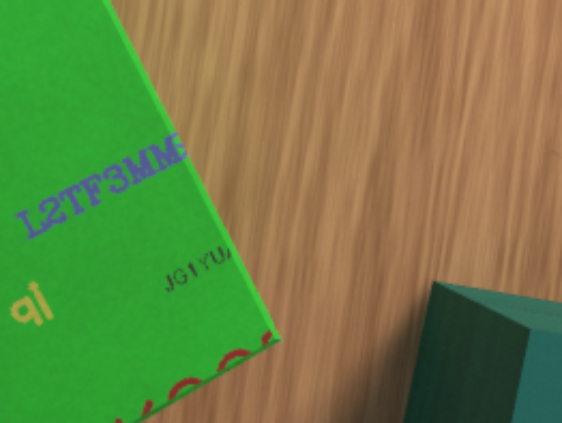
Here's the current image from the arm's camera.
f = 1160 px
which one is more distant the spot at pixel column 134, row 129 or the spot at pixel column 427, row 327 spot at pixel column 427, row 327
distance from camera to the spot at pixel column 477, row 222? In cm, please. 19.6
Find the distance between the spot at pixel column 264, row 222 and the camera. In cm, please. 18.7
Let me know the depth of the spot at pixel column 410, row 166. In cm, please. 19.2
